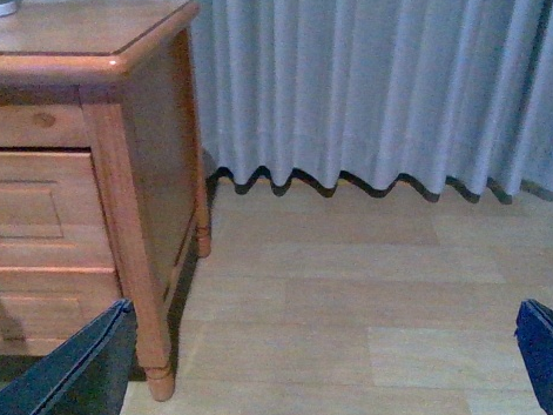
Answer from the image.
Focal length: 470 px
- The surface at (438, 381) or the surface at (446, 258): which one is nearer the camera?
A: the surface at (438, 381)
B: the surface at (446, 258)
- A
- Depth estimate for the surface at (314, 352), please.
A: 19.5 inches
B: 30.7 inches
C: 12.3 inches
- B
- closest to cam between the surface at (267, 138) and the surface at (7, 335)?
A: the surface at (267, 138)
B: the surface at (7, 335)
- B
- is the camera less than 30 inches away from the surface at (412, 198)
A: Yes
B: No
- B
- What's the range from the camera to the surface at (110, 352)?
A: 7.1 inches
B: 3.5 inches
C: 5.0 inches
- B
